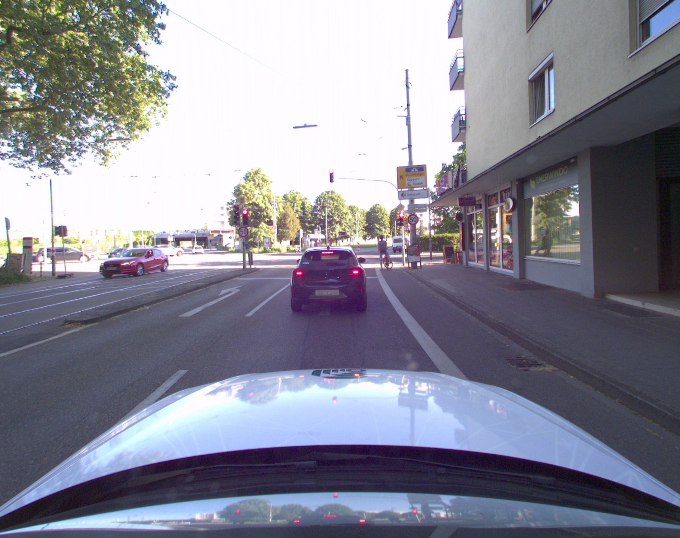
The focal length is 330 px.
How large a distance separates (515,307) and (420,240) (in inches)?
1210

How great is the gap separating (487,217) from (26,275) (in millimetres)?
21766

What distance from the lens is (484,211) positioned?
13649 mm

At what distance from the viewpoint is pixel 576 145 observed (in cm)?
681

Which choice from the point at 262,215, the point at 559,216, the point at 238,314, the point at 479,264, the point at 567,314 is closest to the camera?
the point at 567,314

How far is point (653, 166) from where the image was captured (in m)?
6.88

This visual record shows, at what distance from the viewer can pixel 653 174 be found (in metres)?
6.89

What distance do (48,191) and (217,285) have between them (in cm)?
1478

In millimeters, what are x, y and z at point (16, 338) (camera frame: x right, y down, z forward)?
(-5214, 1099, 5369)

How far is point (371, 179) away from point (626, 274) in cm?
1510

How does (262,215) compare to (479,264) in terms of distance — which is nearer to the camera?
(479,264)

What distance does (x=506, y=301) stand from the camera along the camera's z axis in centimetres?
735

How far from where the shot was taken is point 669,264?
726cm

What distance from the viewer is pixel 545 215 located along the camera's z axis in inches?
406

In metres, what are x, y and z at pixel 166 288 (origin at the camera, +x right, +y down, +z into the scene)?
(-6.09, 0.64, 11.63)

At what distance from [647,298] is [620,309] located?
77cm

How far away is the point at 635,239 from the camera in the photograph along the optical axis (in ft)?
23.1

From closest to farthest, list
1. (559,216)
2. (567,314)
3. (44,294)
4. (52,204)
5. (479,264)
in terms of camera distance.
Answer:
(567,314), (559,216), (44,294), (479,264), (52,204)

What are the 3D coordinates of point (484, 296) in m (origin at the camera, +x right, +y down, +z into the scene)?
(3.44, 0.62, 8.05)

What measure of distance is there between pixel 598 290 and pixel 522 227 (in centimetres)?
381

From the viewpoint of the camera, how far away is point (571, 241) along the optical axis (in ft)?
29.9

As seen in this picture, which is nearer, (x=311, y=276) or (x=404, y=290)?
(x=311, y=276)

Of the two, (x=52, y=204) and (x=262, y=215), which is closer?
(x=52, y=204)
